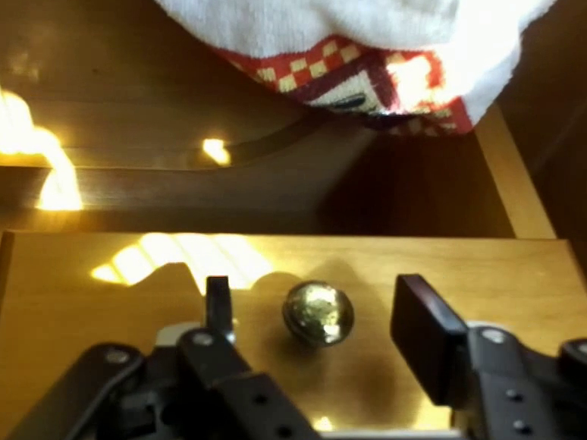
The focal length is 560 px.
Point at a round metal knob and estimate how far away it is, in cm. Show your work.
Position in the image: (318, 309)
Edges: (286, 297), (350, 331)
Size in the image = √((350 − 286)² + (331 − 297)²) = 72 px
Actual size ≈ 2.3 cm
Depth = focal length × actual size / size in the image = 560 × 2.3 / 72 = 17.9 cm
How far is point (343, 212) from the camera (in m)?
0.45
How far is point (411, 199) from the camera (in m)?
0.37
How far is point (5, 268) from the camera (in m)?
0.19
